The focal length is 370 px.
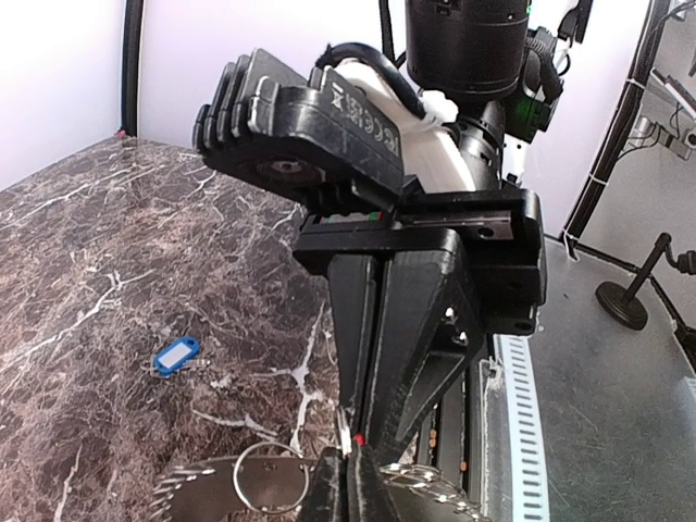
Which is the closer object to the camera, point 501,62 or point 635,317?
point 501,62

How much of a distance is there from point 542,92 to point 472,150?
0.290ft

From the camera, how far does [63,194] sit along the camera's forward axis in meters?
0.472

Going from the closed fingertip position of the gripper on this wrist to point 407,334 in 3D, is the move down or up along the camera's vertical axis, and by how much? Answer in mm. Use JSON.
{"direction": "up", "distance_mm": 31}

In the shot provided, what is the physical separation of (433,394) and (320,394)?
0.609 ft

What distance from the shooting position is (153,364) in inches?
11.31

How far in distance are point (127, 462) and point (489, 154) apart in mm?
300

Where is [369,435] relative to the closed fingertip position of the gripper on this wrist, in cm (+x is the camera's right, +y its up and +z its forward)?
(0.7, -0.3, 2.1)

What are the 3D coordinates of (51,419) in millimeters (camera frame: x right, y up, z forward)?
(-228, -124, 216)

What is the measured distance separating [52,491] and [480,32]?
36.2 centimetres

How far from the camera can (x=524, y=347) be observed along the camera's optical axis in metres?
0.393

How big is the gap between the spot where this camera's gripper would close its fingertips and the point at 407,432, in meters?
0.041

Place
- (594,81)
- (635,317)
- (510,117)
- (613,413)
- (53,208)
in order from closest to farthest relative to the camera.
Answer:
1. (510,117)
2. (613,413)
3. (53,208)
4. (635,317)
5. (594,81)

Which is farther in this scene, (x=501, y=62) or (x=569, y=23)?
(x=569, y=23)

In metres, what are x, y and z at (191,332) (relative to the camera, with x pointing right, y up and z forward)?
(-0.138, -0.065, 0.329)

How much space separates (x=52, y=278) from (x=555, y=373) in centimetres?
58.0

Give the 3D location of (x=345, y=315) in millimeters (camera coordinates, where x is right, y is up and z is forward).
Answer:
(2, -19, 131)

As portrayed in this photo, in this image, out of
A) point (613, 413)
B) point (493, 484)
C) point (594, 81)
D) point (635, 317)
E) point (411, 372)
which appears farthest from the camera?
point (594, 81)

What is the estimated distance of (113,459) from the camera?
211 mm

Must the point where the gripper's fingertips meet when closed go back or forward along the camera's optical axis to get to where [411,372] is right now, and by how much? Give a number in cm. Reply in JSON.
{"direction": "forward", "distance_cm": 2.4}

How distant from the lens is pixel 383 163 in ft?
0.301

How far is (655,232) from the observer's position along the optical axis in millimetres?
669

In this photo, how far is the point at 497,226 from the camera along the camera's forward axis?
0.120m

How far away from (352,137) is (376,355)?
7.1cm

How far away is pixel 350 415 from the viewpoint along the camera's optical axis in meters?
0.119

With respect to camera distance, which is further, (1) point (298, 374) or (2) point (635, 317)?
(2) point (635, 317)

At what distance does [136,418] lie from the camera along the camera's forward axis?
0.800 feet
